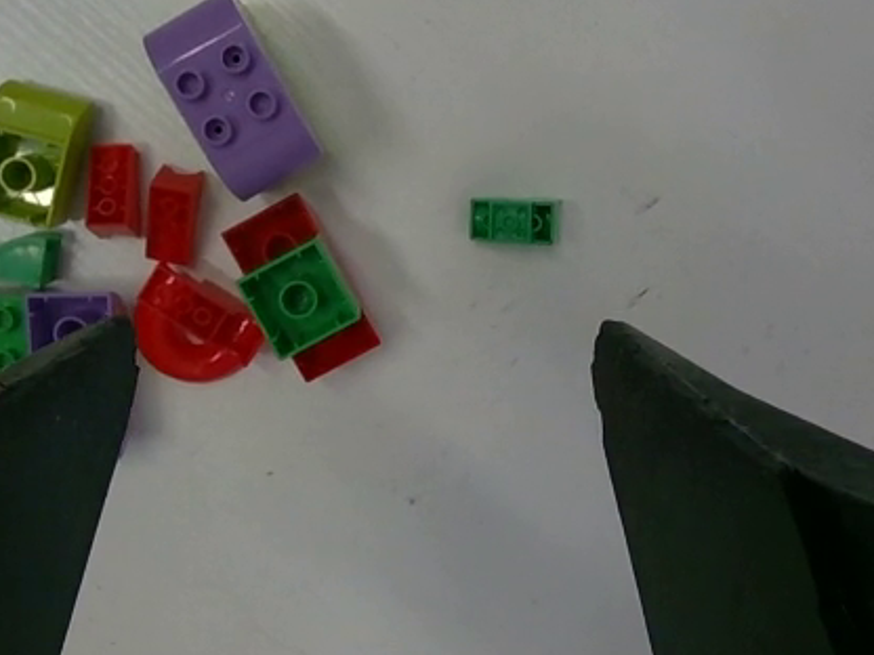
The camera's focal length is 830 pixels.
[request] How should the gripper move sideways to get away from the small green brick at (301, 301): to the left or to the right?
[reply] Right.
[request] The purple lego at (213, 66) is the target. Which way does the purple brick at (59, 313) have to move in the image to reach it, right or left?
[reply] Right.
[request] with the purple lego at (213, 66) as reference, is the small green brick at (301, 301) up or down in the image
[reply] Down.
